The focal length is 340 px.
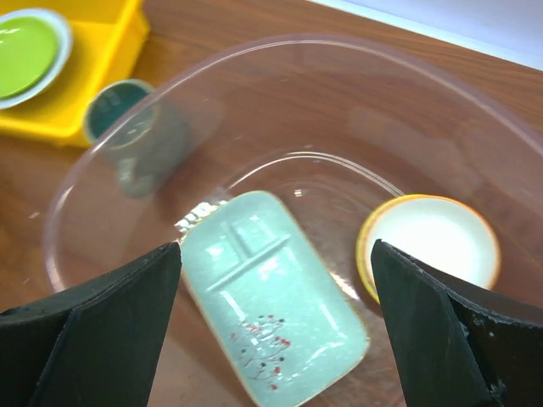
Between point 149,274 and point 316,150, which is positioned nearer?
point 149,274

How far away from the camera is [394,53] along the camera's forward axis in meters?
0.28

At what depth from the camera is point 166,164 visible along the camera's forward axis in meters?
0.35

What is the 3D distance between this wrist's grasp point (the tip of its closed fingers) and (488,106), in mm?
209

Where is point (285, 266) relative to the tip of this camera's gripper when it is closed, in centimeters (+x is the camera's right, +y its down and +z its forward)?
(0.9, 4.6, 22.2)

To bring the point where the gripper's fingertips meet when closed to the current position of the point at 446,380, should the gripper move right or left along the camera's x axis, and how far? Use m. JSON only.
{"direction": "right", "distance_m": 0.044}

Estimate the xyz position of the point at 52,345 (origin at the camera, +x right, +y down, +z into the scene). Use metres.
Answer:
(-0.045, 0.027, 0.065)

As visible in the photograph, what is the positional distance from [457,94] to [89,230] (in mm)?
324

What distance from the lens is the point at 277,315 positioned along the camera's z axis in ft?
1.18

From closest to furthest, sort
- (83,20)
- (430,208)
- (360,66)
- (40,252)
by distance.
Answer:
1. (360,66)
2. (430,208)
3. (40,252)
4. (83,20)

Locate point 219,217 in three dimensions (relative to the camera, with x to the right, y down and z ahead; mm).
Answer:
(-69, 10, 389)

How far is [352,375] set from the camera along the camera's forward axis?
1.125ft

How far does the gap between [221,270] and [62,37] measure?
1.402 feet

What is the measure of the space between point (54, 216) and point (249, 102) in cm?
20.2

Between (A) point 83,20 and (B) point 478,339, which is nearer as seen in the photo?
(B) point 478,339

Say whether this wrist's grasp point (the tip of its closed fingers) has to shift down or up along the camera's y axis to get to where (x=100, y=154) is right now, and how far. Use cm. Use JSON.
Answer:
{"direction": "up", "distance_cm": 6.3}

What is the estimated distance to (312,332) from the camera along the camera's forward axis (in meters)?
0.34

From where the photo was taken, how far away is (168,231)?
0.41 m

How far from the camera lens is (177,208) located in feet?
1.39

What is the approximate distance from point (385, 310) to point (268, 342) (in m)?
0.25

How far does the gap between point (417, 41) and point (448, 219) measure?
27.9cm

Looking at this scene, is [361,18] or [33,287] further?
[361,18]

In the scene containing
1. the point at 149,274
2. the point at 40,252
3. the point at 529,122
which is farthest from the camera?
the point at 40,252

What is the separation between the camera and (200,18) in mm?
522

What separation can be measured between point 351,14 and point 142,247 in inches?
17.19

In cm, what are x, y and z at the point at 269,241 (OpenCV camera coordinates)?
(-1.0, 3.7, 38.2)

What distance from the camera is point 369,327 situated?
0.35 m
